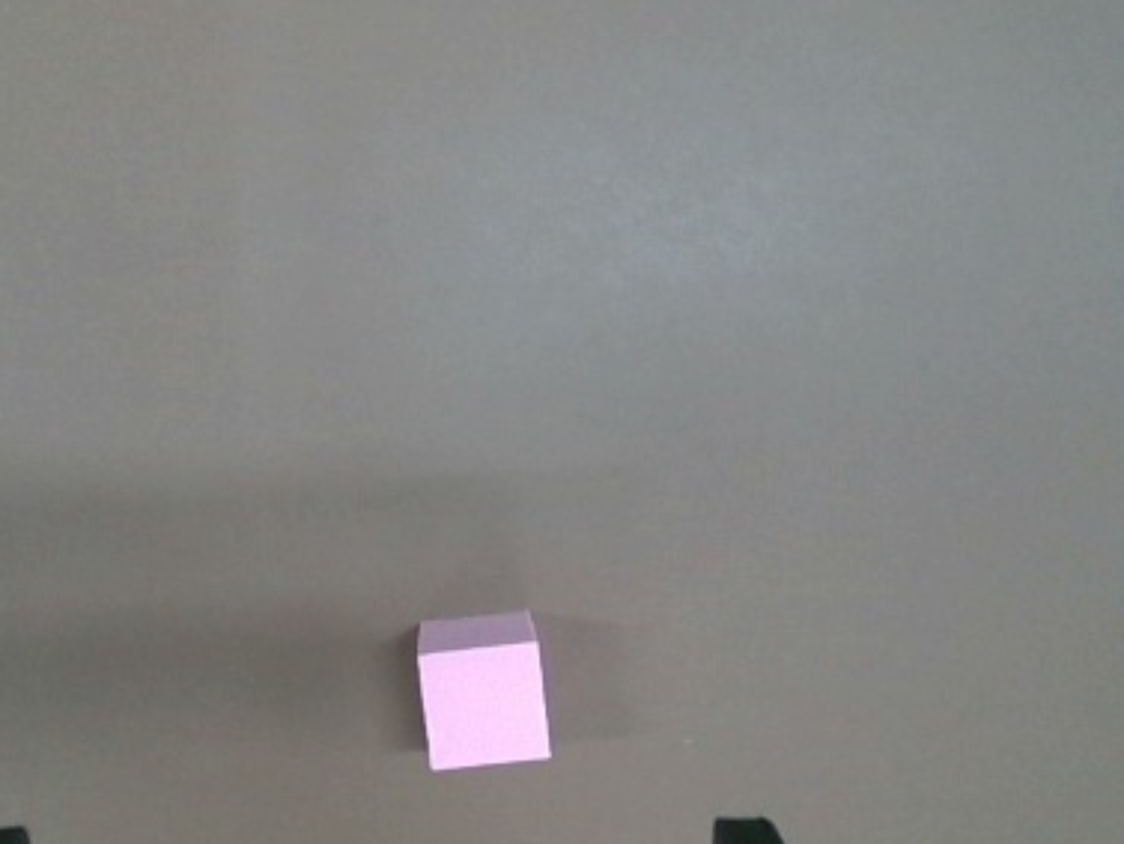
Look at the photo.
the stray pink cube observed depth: 0.572 meters.
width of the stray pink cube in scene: 0.059 meters.
